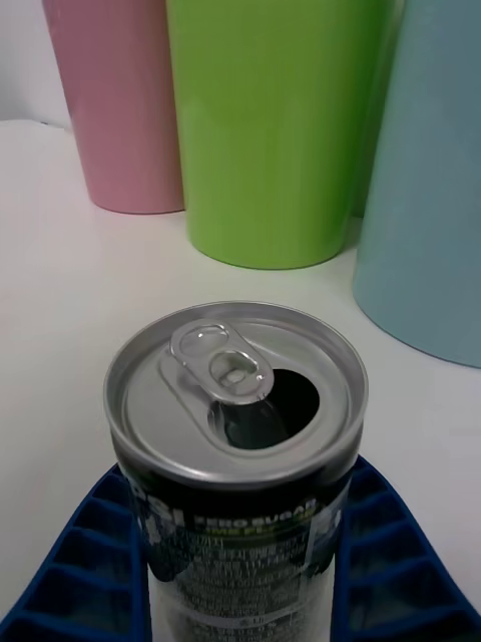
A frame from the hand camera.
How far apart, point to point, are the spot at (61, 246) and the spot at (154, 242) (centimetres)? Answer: 8.3 cm
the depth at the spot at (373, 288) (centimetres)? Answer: 25.9 cm
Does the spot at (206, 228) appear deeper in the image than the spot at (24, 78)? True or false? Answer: false
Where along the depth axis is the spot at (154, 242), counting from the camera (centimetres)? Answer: 36.0 cm
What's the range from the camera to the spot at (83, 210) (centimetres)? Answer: 42.0 cm
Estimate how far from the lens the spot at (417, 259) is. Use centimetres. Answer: 22.3 cm
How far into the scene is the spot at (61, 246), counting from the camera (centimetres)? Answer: 35.3 cm
